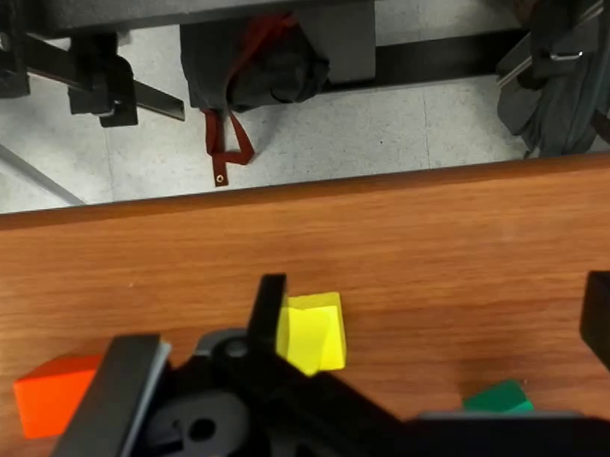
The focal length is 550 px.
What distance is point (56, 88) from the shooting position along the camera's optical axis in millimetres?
1132

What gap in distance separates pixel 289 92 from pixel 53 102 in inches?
23.42

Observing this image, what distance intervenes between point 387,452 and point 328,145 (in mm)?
1014

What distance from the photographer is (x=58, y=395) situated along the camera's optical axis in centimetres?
26.6

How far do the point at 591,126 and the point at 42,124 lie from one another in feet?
3.310

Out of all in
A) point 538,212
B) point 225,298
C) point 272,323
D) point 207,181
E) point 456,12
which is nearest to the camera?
point 272,323

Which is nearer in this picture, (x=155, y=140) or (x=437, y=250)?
(x=437, y=250)

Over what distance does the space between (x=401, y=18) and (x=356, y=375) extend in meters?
0.883

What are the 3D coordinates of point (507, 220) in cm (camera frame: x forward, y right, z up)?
(26.5, 10.1, 0.4)

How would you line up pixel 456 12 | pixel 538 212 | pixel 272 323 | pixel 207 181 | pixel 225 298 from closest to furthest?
1. pixel 272 323
2. pixel 538 212
3. pixel 225 298
4. pixel 456 12
5. pixel 207 181

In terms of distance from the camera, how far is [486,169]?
0.270m

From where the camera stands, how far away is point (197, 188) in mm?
1116

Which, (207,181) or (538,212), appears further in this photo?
(207,181)

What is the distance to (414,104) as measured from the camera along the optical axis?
3.388 feet

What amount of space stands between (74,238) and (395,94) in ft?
2.756

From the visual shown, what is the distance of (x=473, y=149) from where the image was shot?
1.027 metres

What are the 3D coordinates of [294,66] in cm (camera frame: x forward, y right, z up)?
(77.4, -1.4, 22.9)

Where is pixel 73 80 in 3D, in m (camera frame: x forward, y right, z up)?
(0.314, -0.128, 0.082)

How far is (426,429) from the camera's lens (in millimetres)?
85

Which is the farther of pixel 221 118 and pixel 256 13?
pixel 221 118

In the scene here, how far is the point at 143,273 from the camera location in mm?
290

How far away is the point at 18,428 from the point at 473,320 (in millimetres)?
247

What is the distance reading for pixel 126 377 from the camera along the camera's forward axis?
104 millimetres
